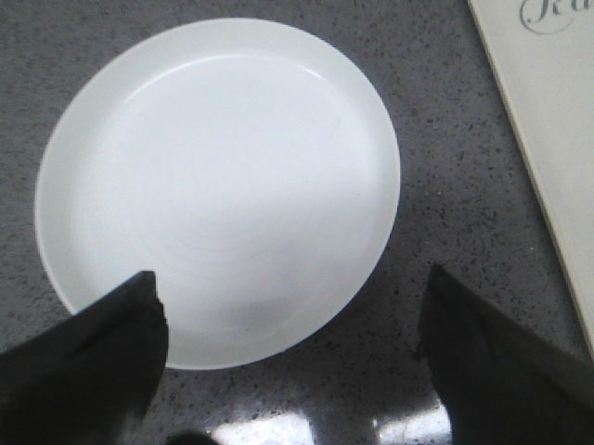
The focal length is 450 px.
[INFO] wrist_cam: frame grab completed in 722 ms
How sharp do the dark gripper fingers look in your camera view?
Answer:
They look blurry and out of focus.
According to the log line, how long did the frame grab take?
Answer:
722 ms
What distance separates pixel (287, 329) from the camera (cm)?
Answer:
Its depth is about 21.0 cm.
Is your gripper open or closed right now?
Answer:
It is open.
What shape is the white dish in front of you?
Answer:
It is round and shallow, with a low raised rim.
